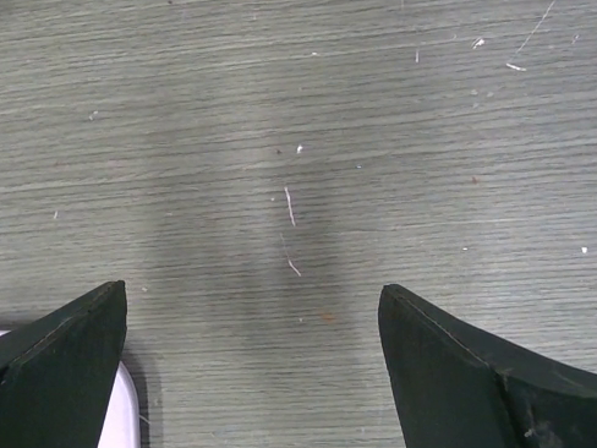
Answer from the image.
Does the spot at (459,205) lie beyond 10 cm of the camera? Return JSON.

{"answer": true}

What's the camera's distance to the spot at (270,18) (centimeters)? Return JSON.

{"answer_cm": 21.0}

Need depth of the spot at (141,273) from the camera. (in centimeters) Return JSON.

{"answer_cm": 20.7}

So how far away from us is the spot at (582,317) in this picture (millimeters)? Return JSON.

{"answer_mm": 205}

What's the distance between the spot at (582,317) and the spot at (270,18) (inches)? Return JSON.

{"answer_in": 7.1}

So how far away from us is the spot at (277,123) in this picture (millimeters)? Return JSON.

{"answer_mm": 208}

